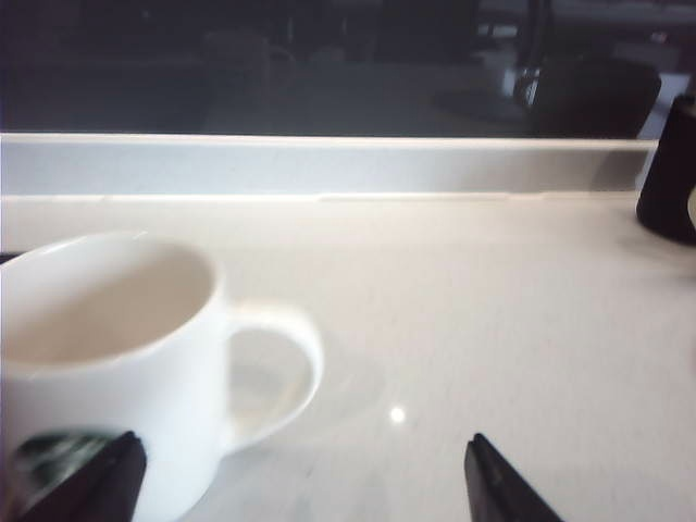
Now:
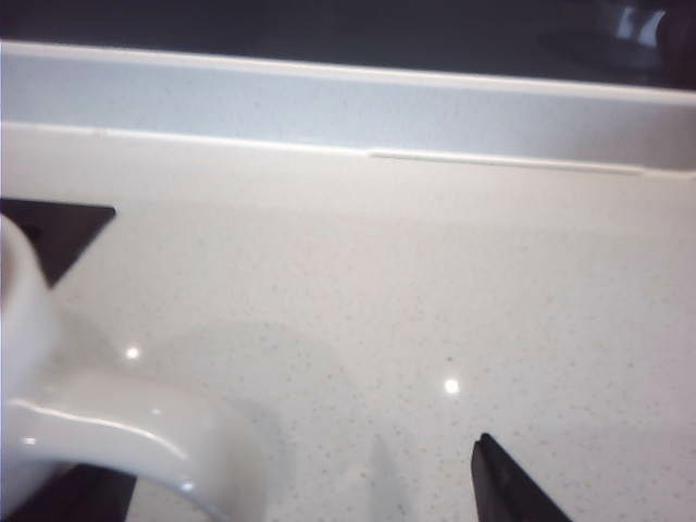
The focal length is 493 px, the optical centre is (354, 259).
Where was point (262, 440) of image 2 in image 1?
[289, 371]
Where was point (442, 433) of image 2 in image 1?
[393, 356]
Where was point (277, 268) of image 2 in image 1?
[271, 279]
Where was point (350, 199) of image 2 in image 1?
[311, 231]
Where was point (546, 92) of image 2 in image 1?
[437, 147]
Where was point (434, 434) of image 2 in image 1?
[389, 357]
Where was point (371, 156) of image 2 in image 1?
[319, 199]
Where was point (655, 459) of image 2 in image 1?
[512, 354]
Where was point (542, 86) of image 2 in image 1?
[434, 143]
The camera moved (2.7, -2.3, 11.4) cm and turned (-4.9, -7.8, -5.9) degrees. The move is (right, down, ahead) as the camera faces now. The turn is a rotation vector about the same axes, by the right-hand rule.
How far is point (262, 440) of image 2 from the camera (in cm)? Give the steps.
In image 1: (289, 371)
Lens distortion: small
Without the rotation = (289, 371) rotated by (4.9, 7.8, 5.9) degrees = (348, 323)
Disparity in y = 323 - 440 = -117 px
Pixels from centre = 323 - 259 = 64 px
Depth = (focal length · move down - pixels from centre · move ahead) / disparity = (493 · (-2.3) - 64 · 11.4) / (-117) = (-1133.9 - 729.6) / (-117) = -1863.5 / (-117) = 15.9 cm
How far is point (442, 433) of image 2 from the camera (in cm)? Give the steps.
In image 1: (393, 356)
Lens distortion: small
Without the rotation = (393, 356) rotated by (4.9, 7.8, 5.9) degrees = (452, 321)
Disparity in y = 321 - 433 = -112 px
Pixels from centre = 321 - 259 = 62 px
Depth = (focal length · move down - pixels from centre · move ahead) / disparity = (493 · (-2.3) - 62 · 11.4) / (-112) = (-1133.9 - 706.8) / (-112) = -1840.7 / (-112) = 16.4 cm
